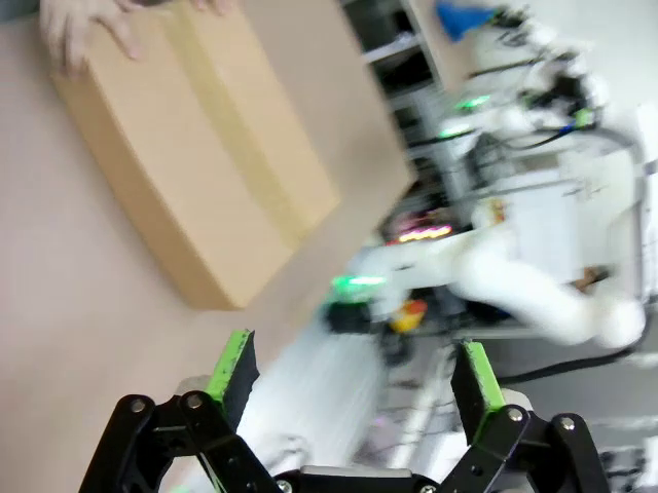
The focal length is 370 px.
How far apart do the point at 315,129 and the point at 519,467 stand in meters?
0.681

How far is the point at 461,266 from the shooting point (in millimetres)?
752

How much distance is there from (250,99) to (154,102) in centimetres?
13.6

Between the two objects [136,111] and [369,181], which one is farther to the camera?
[369,181]

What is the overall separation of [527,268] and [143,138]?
2.284 ft

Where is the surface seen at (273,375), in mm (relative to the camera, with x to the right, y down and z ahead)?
(-110, 247, 712)

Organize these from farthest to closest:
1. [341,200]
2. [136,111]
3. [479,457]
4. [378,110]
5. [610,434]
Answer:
[610,434]
[378,110]
[341,200]
[136,111]
[479,457]

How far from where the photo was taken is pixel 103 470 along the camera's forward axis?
0.066 metres

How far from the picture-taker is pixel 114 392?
358 millimetres

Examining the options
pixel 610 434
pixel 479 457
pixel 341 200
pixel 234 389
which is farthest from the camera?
pixel 610 434

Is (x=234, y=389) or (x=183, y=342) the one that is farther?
(x=183, y=342)

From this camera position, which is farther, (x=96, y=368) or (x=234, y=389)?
(x=96, y=368)

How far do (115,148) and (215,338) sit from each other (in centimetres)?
27.6

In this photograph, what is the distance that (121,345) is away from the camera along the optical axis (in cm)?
37.6

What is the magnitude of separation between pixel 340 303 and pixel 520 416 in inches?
31.08

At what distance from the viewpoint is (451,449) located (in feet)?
3.575

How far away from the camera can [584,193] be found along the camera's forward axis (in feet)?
8.913

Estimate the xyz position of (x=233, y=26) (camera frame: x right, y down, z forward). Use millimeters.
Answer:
(-127, -301, 423)

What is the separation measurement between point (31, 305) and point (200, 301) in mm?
204

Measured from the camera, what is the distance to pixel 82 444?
12.33 inches

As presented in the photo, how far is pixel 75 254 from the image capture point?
0.347 meters

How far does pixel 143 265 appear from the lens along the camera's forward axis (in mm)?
412

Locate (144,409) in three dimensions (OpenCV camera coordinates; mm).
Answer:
(-52, 44, 90)
